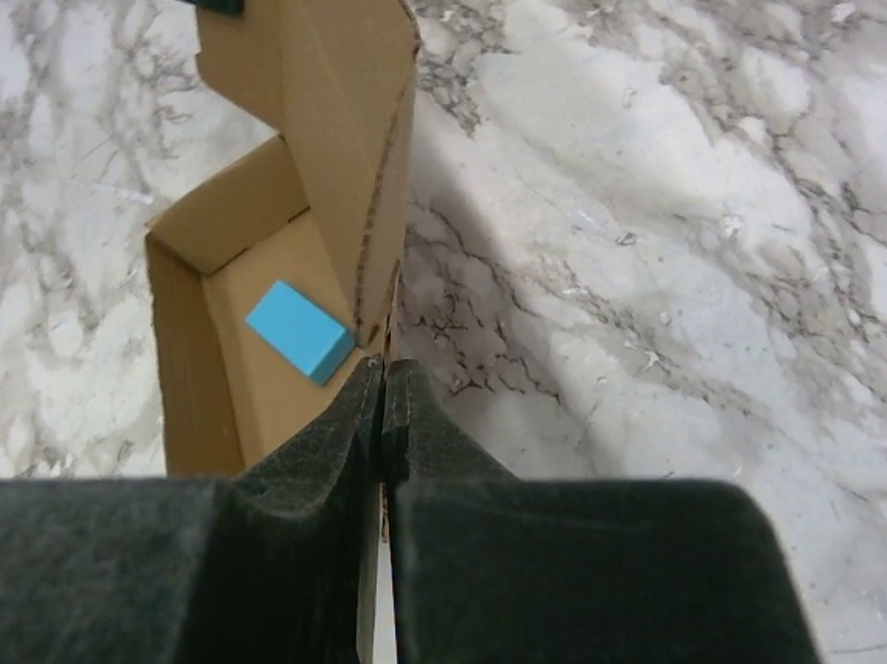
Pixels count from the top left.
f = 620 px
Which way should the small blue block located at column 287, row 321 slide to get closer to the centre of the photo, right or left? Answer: Right.
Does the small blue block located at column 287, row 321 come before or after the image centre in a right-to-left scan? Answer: After.
